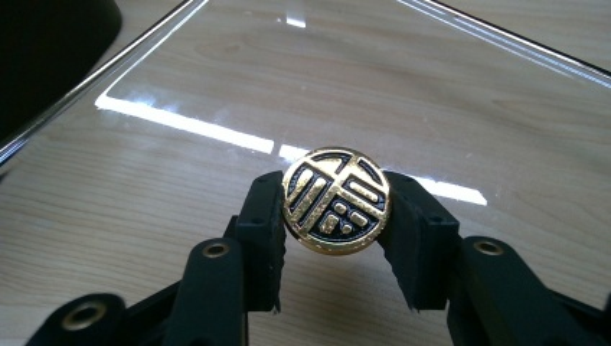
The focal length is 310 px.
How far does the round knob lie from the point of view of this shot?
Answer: The round knob lies at roughly 8.9 cm from the camera.
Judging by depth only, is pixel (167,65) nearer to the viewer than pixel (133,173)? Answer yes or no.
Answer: No
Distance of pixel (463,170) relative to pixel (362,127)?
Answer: The distance from pixel (362,127) to pixel (463,170) is 5.5 cm.
